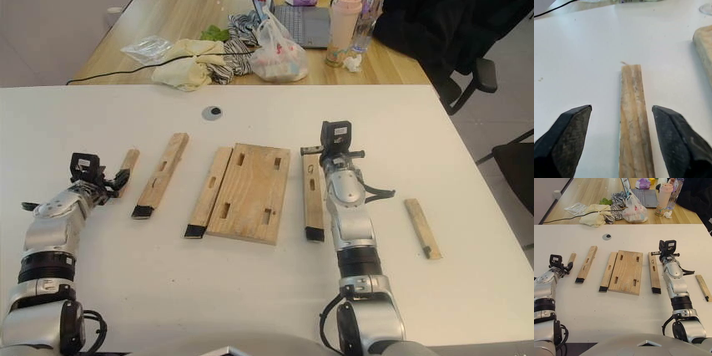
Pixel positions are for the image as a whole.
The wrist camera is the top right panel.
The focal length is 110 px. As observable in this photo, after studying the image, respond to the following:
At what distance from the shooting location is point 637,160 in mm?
83

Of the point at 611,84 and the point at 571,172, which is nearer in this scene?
the point at 571,172

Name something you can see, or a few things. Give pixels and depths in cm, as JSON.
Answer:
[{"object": "short crossbar", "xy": [634, 122], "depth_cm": 10.1}]

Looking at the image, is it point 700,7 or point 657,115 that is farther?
point 700,7

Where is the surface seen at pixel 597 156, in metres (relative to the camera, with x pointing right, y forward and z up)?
(-0.022, 0.095, -0.060)

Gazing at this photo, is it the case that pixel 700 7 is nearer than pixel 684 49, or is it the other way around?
pixel 684 49

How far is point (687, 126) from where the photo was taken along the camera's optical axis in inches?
2.43

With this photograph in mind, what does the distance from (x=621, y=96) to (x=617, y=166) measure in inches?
2.54

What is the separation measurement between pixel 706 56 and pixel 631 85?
0.094 m

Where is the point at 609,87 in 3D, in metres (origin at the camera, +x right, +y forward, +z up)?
(-0.018, 0.141, 0.001)

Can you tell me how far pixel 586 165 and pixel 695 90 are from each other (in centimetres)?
12.9

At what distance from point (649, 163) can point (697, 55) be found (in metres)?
0.148

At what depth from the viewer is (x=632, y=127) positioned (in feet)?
0.322

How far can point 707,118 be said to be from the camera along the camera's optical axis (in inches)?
4.12

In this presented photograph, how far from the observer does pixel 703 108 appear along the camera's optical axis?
0.364 ft

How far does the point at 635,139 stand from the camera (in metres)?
0.092

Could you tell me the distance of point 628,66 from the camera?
0.145 m

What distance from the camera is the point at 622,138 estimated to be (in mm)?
93
